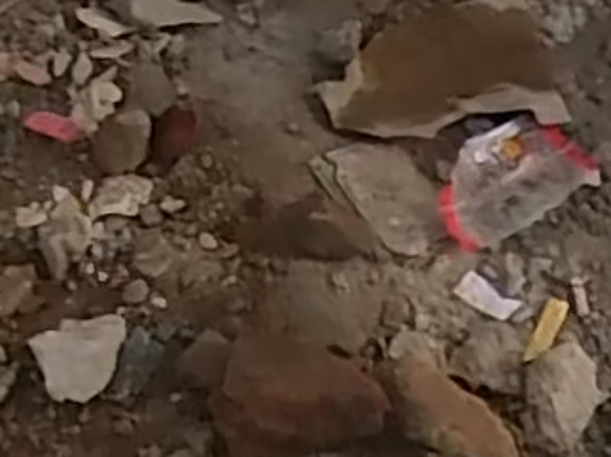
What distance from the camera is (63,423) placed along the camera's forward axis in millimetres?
781

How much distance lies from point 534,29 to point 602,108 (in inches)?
4.07

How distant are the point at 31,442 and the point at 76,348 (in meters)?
0.078

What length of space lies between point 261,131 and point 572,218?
0.261m

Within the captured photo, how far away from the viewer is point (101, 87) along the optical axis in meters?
0.923

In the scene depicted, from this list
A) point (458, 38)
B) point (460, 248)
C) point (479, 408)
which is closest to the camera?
point (479, 408)

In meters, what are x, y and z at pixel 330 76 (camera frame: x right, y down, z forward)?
(0.020, -0.134, 0.946)

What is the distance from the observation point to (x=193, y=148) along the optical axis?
87.4 centimetres

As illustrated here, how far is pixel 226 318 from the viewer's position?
2.703 ft

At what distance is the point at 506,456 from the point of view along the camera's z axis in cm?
75.5

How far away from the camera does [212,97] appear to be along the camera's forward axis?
93.2 cm

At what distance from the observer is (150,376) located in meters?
0.795

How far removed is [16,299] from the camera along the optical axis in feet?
2.665

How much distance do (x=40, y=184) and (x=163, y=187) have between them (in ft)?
0.345

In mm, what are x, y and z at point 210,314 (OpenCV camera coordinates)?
(-74, 67, 824)

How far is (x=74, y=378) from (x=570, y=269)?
1.302 ft

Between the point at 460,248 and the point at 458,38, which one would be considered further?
the point at 458,38

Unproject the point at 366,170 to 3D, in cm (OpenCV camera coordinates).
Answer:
(4.9, -4.8, 90.0)

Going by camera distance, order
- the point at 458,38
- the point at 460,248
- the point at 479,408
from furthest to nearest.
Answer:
the point at 458,38
the point at 460,248
the point at 479,408

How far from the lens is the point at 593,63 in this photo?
989mm

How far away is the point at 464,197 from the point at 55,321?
0.346 meters

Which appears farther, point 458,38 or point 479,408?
point 458,38
